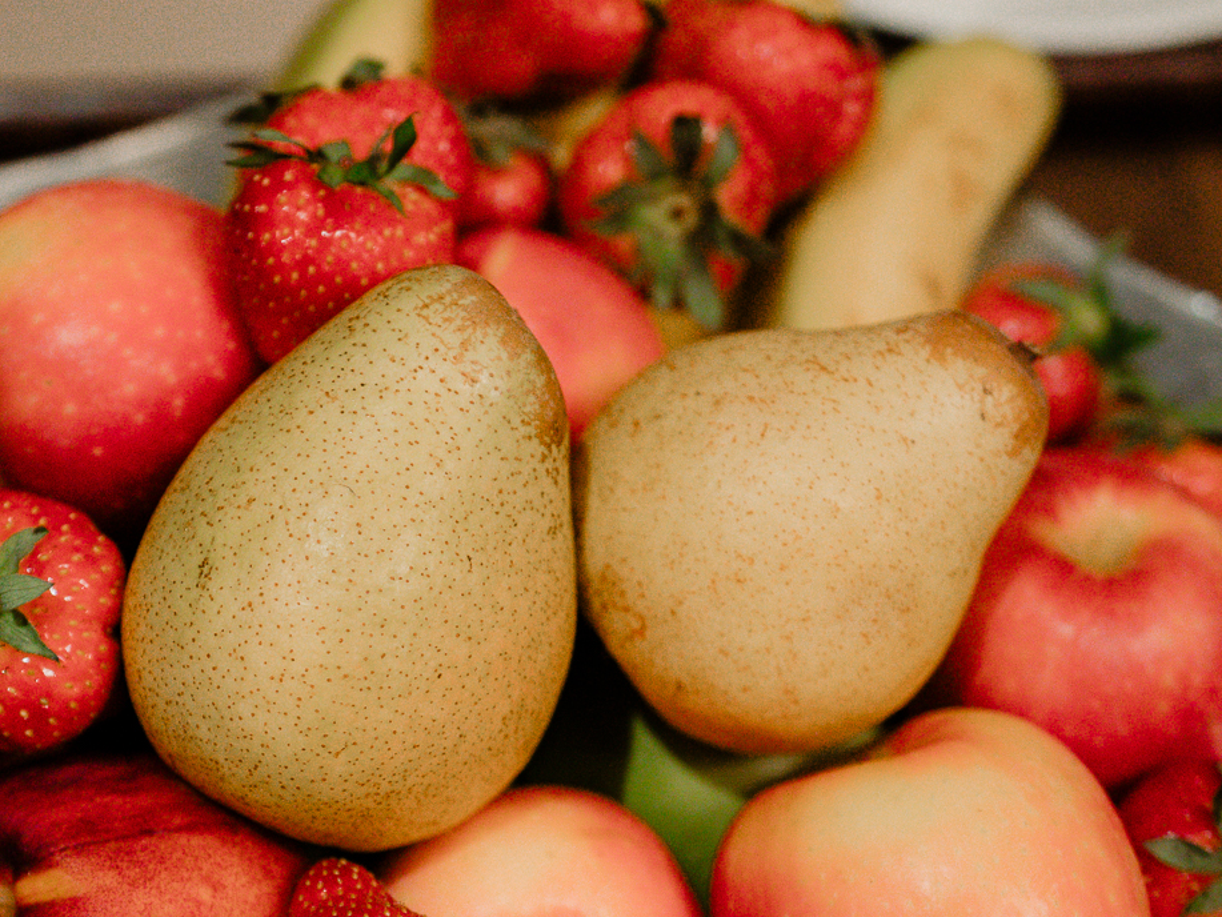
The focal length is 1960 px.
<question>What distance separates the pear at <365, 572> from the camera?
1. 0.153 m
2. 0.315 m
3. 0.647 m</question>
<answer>2. 0.315 m</answer>
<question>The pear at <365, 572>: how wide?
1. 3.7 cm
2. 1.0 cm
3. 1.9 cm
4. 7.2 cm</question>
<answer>4. 7.2 cm</answer>
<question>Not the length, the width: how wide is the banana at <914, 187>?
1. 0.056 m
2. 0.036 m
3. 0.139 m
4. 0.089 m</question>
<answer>2. 0.036 m</answer>
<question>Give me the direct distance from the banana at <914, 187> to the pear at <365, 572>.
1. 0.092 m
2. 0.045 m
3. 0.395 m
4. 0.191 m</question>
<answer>4. 0.191 m</answer>
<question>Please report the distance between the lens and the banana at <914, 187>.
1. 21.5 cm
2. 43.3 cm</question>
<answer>2. 43.3 cm</answer>
